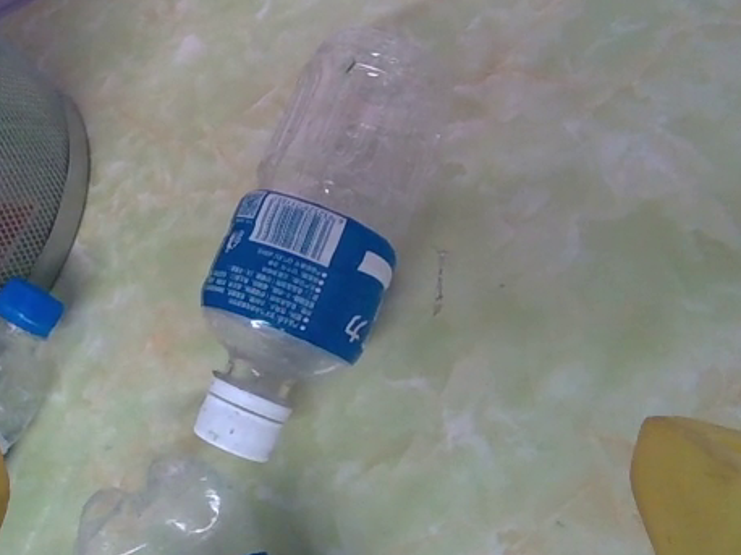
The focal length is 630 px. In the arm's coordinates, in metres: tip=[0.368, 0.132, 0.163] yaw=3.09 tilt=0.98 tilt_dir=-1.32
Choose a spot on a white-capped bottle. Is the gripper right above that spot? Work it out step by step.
White-capped bottle: at (309, 243)
Spot straight below the gripper: (501, 499)
Gap right in the image ≈ -0.040 m
Gap up in the image ≈ 0.078 m
Image right, in the arm's axes = (cos(yaw), sin(yaw)) = (cos(3.09), sin(3.09)) = (-0.999, 0.052)
Image up, in the arm's axes = (-sin(yaw), cos(yaw)) = (-0.052, -0.999)
Move = gap right * image right + gap up * image up = -0.040 * (-0.999, 0.052) + 0.078 * (-0.052, -0.999) = (0.036, -0.080) m
New position = tip + move = (0.368, 0.132) + (0.036, -0.080) = (0.404, 0.052) m
Length of the move = sqrt(0.036^2 + (-0.080)^2) = 0.088 m
Lined up (within 0.02 m)? 0.088 >= 0.02, so no
